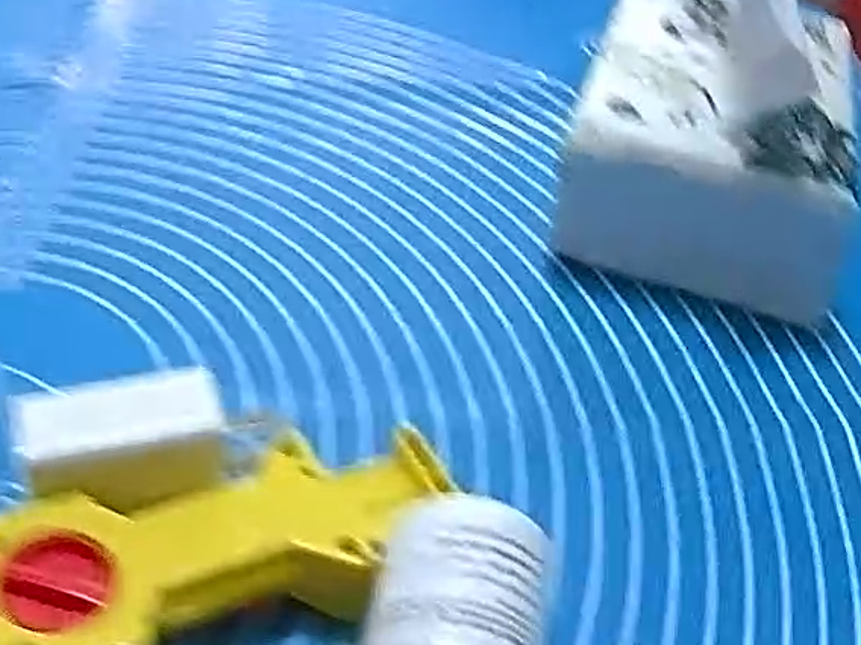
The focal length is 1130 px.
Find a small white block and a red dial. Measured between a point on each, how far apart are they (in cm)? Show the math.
Small white block: pixel (117, 430), depth ~ 23.9 cm
Red dial: pixel (55, 582), depth ~ 22.3 cm
Gap across the image ~ 3.3 cm
Depth gap = 23.9 - 22.3 = 1.6 cm
Total distance = sqrt(gap across the image**2 + depth gap**2) = sqrt(3.3**2 + 1.6**2) = 3.7 cm
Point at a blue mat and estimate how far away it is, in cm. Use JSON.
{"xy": [261, 165], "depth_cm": 37.3}
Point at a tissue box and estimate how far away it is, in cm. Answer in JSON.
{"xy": [716, 165], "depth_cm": 30.9}
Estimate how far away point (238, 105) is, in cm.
40.0
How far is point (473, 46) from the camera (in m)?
0.446
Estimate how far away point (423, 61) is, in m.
0.435
